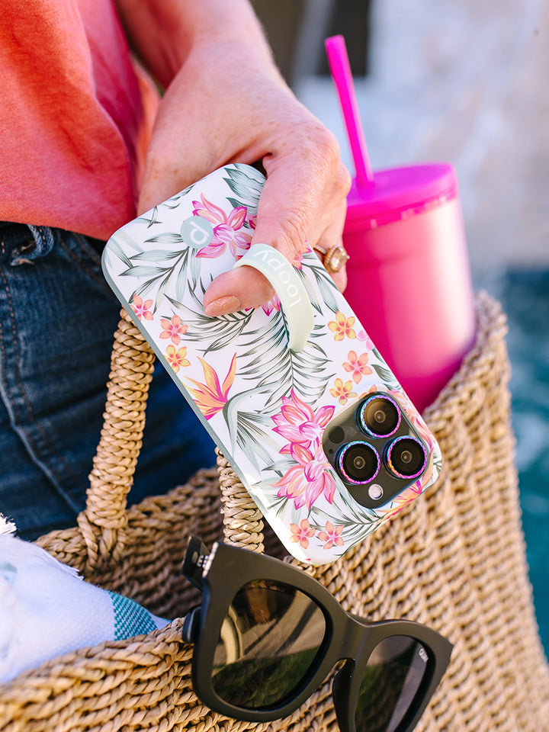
Which one's further back, the sunglasses nose bridge or the spot at pixel (46, 462)? Tell me briefly.
Answer:
The spot at pixel (46, 462), I'd say.
Depth to the sunglass lens at (267, 644), please. Give it in metres. Answer in a sentence.
Answer:
The sunglass lens at (267, 644) sits about 0.333 m away.
Can you tell if the floral phone case is closer to the camera than the spot at pixel (369, 232)? Return a boolean.
Answer:
true
What distance is the spot at pixel (370, 513) from the camera at, in metres? Tell me briefly.
Answer:
Maybe 0.350 m.
